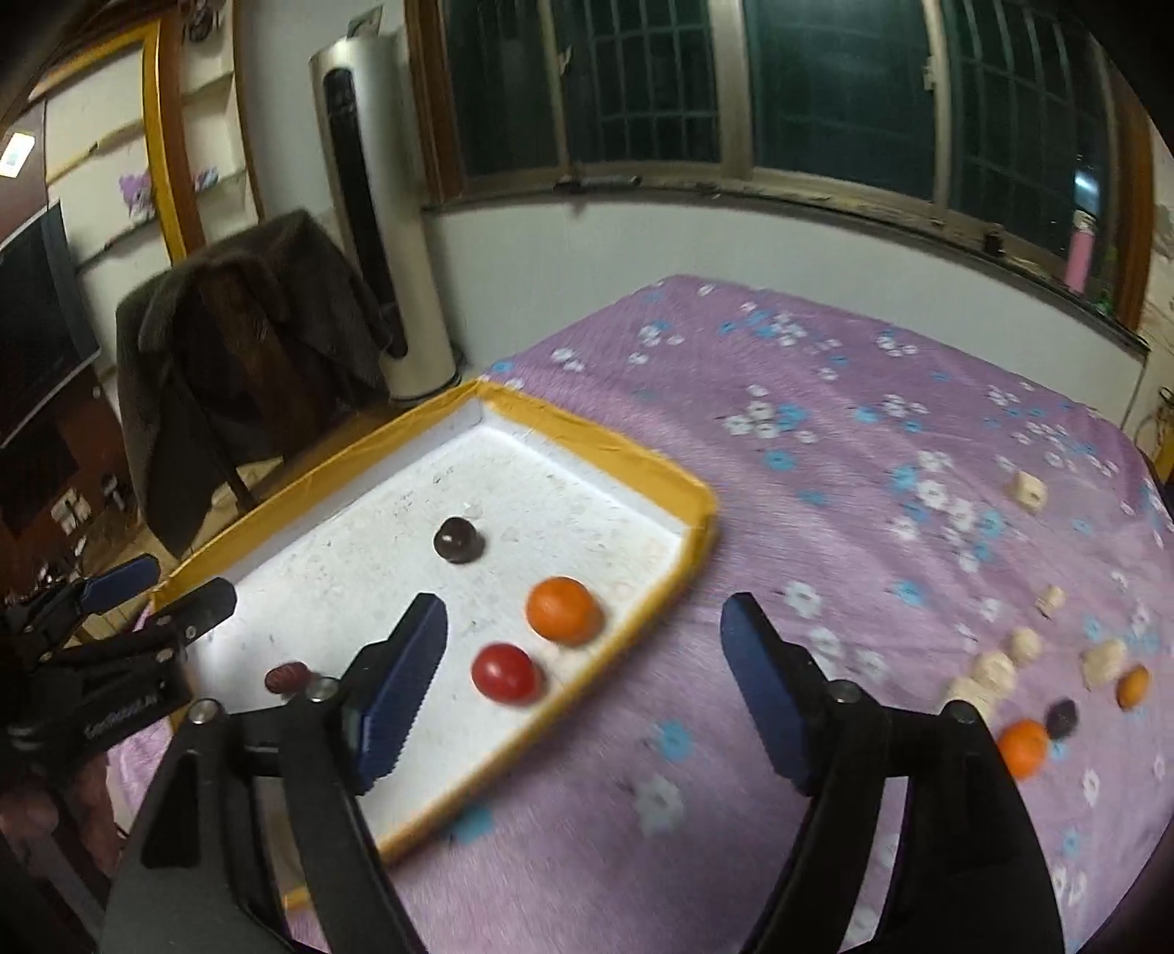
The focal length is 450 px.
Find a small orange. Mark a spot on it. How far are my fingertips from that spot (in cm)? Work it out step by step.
Where the fingertips would meet: pixel (585, 608), depth ~ 12.9 cm
Small orange: pixel (564, 614), depth ~ 20.0 cm
Forward = object depth - fingertip depth = 20.0 - 12.9 = 7.1 cm
Right of the fingertips ~ -0.9 cm
Down from the fingertips ~ 2.3 cm
Straight-line distance = sqrt(forward**2 + right**2 + down**2) = sqrt(7.1**2 + (-0.9)**2 + 2.3**2) = 7.5 cm
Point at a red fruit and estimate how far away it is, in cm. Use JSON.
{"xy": [507, 677], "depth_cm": 18.0}
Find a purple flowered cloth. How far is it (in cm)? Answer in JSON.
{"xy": [858, 452], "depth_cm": 30.3}
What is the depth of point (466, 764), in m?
0.17
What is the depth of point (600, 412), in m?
0.36
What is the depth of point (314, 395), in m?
0.86
